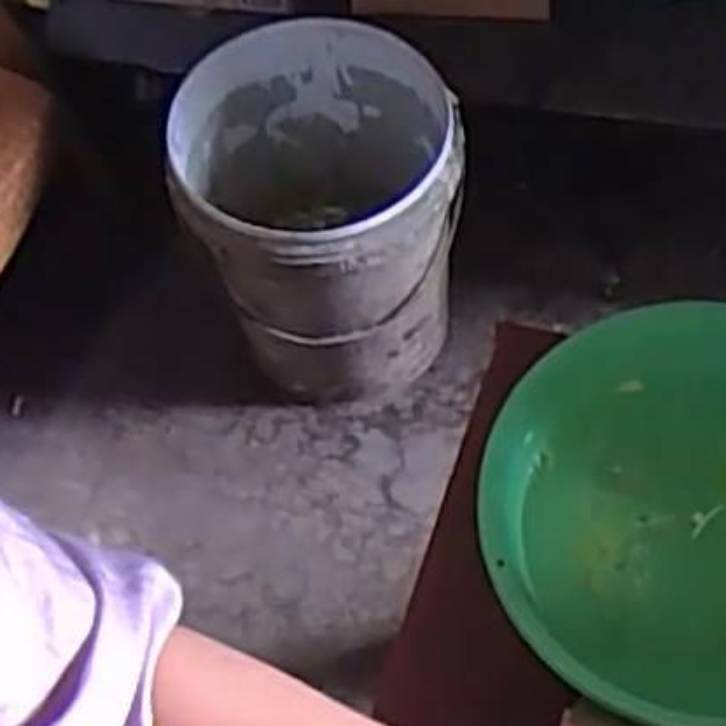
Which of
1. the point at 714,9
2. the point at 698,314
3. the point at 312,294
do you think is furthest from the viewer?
the point at 714,9

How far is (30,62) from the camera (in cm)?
142.1

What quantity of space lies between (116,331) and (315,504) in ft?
1.062

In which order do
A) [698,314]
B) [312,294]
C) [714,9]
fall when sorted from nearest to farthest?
1. [698,314]
2. [312,294]
3. [714,9]

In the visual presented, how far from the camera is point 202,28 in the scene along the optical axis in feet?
4.629

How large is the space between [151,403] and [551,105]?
619mm

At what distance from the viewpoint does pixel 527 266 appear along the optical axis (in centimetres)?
141.2

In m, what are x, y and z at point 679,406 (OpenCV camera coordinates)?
(0.185, 0.025, 0.662)

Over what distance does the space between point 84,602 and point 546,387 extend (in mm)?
345

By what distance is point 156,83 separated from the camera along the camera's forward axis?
179.1cm

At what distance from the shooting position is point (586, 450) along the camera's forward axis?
2.097 feet

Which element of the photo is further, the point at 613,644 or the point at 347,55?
the point at 347,55

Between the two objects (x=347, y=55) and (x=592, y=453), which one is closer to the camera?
(x=592, y=453)

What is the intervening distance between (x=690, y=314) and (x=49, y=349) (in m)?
1.010

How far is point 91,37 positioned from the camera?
143.8 centimetres

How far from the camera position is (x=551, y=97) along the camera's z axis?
144.3cm

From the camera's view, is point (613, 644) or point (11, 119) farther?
point (11, 119)

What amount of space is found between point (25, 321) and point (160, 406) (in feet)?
0.614

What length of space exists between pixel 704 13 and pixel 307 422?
0.686 m

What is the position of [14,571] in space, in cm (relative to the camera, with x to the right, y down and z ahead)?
(-9.5, 5.8, 32.4)

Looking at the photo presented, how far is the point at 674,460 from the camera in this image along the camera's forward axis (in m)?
0.653

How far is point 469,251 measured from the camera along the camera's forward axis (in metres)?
1.413

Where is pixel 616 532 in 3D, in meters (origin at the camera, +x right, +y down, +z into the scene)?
(0.142, 0.095, 0.635)
